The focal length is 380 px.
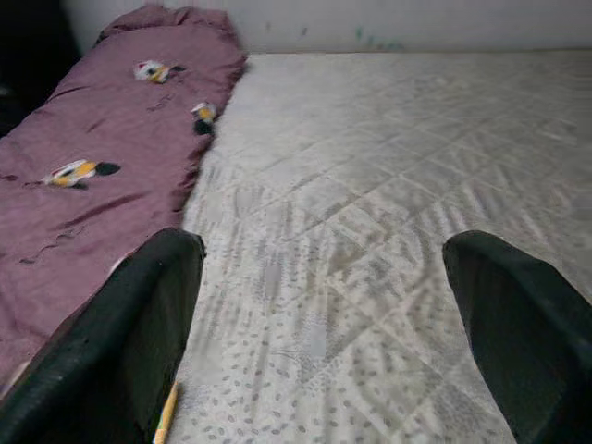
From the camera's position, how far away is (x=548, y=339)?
0.064 metres

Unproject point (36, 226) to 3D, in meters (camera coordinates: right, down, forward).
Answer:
(-0.413, 0.011, 0.595)

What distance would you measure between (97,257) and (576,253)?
69.3cm

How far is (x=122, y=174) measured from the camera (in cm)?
70.0

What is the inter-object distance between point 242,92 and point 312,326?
750 mm

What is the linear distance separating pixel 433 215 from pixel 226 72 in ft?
2.342

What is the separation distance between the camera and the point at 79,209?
24.35 inches

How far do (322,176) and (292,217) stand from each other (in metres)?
0.130

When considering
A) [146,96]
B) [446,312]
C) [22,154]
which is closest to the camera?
[446,312]

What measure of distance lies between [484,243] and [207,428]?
0.385 meters

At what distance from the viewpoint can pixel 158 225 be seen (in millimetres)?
588

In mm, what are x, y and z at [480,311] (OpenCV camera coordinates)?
(43, 21, 88)

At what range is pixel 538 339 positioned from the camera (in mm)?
67

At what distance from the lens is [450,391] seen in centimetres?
40.2

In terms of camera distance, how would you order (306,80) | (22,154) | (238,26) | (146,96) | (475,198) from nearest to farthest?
1. (475,198)
2. (22,154)
3. (146,96)
4. (306,80)
5. (238,26)

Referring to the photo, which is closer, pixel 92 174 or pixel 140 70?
pixel 92 174

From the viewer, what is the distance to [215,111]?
2.874ft

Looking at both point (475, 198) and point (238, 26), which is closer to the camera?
point (475, 198)

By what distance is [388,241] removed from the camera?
1.889 feet

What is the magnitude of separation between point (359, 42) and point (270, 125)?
1.923 feet

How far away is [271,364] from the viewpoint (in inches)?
16.99

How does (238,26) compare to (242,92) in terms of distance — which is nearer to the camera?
(242,92)

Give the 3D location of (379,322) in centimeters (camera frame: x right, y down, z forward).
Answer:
(10.3, 12.9, 46.9)
